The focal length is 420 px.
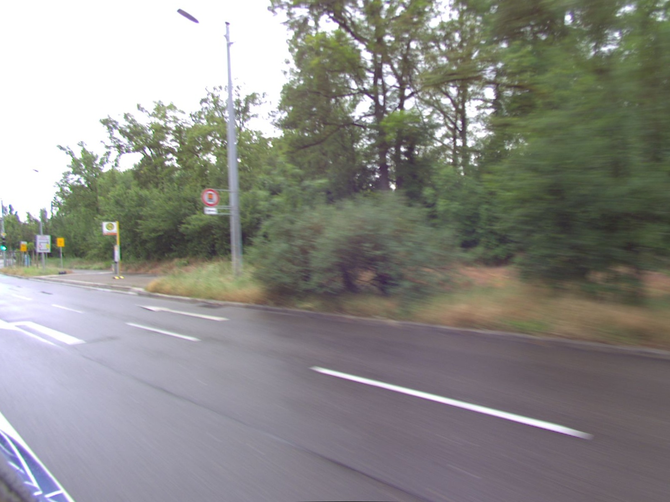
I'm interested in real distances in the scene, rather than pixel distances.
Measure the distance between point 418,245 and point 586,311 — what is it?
3.95m

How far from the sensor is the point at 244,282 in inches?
546

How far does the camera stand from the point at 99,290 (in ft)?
64.8

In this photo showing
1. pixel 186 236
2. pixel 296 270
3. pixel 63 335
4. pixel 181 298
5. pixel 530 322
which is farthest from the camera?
pixel 186 236

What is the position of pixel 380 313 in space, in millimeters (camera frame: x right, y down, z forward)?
(955, 1268, 8640)

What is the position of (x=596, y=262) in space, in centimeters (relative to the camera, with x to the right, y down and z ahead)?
(442, 18, 689)

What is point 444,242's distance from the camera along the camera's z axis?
30.7ft

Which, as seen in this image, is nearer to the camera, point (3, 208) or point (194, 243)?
point (194, 243)

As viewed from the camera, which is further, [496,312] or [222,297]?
[222,297]

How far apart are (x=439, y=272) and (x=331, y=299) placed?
2.76 m

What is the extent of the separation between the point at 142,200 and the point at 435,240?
28.7m

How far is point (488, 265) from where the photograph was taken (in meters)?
14.6

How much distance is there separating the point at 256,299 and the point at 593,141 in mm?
8667

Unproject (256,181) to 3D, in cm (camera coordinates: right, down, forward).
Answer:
(-491, -426, 2648)

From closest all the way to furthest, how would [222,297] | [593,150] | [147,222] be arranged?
[593,150] → [222,297] → [147,222]

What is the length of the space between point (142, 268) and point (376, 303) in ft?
91.3

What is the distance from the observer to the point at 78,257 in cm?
4984

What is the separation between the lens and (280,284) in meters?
10.6

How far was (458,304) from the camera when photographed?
312 inches

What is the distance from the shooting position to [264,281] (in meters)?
12.0

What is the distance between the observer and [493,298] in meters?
7.89

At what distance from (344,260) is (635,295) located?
5.66 m

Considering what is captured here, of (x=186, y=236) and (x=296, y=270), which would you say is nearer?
(x=296, y=270)
